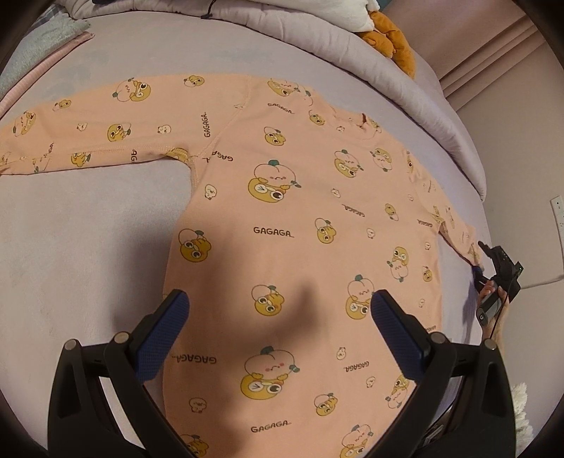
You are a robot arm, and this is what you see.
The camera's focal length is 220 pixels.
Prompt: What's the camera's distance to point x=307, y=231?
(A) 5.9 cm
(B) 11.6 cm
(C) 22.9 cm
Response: (C)

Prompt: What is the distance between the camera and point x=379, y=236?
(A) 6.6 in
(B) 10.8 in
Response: (B)

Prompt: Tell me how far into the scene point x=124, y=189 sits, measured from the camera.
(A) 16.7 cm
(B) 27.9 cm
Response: (A)

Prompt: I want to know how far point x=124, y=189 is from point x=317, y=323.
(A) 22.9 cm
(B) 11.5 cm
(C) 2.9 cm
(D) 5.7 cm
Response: (A)

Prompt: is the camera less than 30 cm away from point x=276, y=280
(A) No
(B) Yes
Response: (B)

